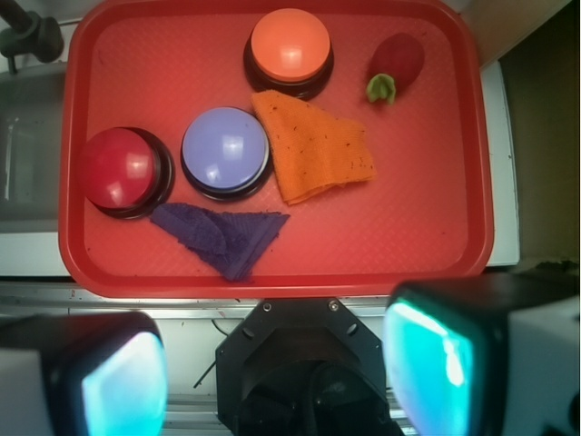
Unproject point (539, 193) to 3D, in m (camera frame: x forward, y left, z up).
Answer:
(0.277, -0.263, 0.029)

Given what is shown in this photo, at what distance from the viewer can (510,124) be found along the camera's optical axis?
30.5 cm

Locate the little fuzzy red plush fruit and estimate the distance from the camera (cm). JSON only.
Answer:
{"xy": [398, 63], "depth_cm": 25.9}

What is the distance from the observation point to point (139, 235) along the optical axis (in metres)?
0.29

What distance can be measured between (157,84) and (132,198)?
0.13 meters

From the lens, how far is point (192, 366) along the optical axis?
28.7 centimetres

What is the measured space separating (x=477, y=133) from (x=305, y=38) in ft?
0.63

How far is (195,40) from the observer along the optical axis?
303mm

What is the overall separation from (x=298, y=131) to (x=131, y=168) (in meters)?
0.15

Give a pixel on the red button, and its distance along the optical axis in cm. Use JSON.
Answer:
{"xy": [123, 171], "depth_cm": 25.7}

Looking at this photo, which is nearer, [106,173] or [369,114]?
[106,173]

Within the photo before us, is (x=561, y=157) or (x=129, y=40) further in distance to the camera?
(x=129, y=40)

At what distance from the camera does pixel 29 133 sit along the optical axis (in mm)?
295

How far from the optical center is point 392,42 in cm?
26.7

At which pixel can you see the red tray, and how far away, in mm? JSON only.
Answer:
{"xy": [453, 246], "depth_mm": 296}

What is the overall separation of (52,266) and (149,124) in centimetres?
17.4

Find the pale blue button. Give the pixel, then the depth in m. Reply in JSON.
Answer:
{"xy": [226, 153], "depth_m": 0.264}

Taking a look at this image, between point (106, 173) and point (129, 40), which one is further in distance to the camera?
point (129, 40)

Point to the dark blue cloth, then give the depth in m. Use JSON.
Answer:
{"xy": [222, 237], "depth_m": 0.278}

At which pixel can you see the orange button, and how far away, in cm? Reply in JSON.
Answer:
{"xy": [288, 50], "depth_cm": 27.3}

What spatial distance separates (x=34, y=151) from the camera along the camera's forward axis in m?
0.29

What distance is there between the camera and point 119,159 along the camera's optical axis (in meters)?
0.26

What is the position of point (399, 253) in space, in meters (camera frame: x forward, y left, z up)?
(0.295, -0.123, -0.031)
